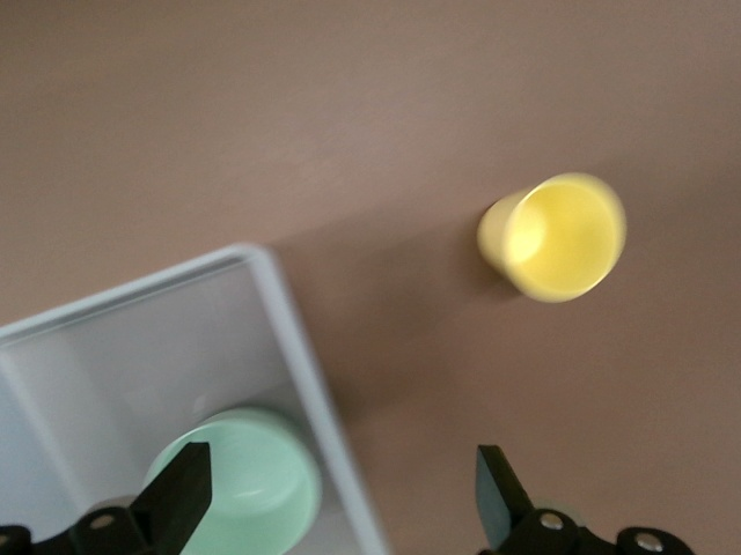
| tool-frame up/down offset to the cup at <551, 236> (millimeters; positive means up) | 82 |
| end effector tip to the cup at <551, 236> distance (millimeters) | 257 |
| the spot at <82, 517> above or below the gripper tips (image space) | below |
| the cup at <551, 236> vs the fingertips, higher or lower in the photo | higher |
